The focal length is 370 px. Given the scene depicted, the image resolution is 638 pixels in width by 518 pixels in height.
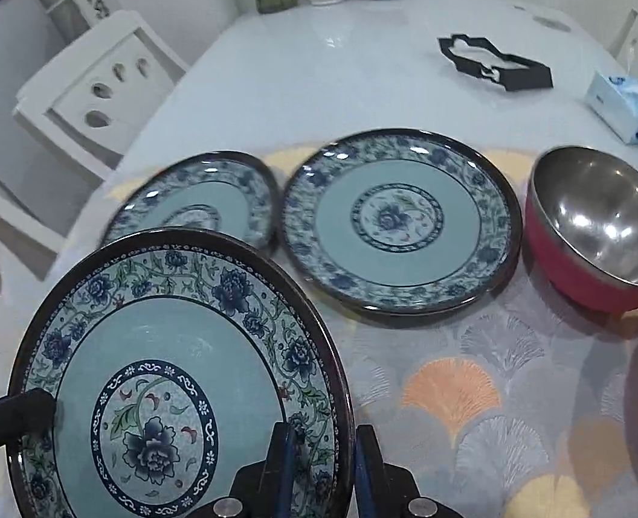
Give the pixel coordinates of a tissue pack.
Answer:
(634, 101)

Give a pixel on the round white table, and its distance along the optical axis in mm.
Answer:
(313, 52), 513 mm

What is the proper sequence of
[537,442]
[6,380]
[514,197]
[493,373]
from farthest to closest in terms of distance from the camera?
[6,380]
[514,197]
[493,373]
[537,442]

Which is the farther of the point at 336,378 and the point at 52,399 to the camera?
the point at 52,399

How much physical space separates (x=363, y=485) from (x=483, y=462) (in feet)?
0.403

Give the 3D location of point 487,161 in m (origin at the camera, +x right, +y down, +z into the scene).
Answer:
(0.129, -0.082, 0.265)

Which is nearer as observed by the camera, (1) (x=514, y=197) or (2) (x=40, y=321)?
(2) (x=40, y=321)

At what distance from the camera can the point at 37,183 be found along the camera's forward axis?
0.425 m

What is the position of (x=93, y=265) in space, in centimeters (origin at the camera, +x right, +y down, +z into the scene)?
(-10.5, -0.2, 15.3)

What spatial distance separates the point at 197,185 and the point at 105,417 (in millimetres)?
243

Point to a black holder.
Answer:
(494, 64)

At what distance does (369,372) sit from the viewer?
20.8 cm

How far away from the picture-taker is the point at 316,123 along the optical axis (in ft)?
1.240

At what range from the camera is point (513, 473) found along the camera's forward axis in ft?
0.514

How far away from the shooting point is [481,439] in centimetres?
17.2

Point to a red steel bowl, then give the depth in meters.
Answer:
(603, 228), 0.209 meters

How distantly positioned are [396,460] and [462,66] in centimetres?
45.1

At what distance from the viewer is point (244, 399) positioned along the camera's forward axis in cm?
12.6

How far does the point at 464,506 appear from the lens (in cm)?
15.2

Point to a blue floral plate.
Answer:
(167, 347)

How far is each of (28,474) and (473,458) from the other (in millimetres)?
234

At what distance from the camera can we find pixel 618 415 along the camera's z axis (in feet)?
0.519

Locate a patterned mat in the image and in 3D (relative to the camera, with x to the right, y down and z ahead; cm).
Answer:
(481, 396), at (9.3, 7.4, 18.6)
